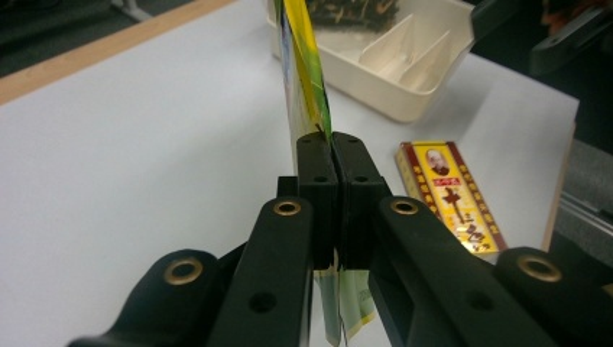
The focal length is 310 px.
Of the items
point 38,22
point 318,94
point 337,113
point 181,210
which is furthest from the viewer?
point 38,22

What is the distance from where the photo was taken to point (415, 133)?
1.175 feet

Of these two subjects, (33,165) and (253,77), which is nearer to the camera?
(33,165)

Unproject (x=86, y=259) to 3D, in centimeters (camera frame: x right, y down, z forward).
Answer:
(-16.6, 6.5, 23.4)

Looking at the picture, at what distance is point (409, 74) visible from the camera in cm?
35.6

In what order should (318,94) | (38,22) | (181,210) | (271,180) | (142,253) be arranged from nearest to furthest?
(318,94) → (142,253) → (181,210) → (271,180) → (38,22)

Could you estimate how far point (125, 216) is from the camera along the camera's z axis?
0.259 metres

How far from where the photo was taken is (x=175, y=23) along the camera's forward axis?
1.495 feet

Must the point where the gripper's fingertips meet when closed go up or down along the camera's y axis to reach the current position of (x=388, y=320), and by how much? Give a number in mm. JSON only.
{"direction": "down", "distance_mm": 41}

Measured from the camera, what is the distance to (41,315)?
0.209 metres

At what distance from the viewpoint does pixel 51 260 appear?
0.231 meters

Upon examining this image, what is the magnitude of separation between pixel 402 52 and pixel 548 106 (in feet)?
0.685

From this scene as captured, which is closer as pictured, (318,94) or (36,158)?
(318,94)

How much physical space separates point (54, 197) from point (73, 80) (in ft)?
0.529

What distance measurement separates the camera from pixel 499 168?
340mm

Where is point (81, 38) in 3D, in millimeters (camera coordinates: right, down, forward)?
(-1078, -651, 1492)

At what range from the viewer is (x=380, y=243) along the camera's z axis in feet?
0.266

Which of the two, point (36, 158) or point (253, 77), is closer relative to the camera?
point (36, 158)

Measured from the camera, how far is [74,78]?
1.159 feet

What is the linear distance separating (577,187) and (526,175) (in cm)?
132.7

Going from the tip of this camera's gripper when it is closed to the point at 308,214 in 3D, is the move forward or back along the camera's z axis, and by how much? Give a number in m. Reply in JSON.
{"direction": "back", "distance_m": 0.033}

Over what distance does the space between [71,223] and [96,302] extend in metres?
0.073

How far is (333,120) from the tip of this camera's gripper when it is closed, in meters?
0.257

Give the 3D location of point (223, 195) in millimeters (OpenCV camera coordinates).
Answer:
(-75, 20, 282)

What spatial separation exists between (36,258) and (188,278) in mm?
252

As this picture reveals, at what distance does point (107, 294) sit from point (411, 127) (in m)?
0.329

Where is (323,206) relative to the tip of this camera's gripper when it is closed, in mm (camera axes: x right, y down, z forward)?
(0, 13, -24)
